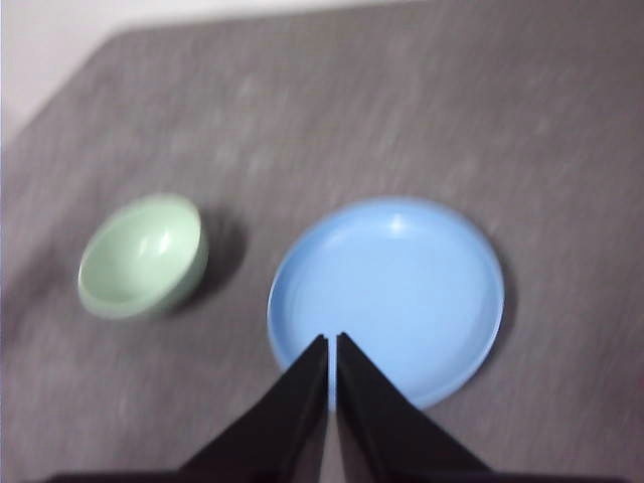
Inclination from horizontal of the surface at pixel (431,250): 5 deg
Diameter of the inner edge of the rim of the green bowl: 13 centimeters
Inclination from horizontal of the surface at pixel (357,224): 44 deg
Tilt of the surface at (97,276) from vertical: 29 deg
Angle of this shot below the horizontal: 51 deg
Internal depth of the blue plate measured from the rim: 2 centimeters
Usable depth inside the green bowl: 5 centimeters
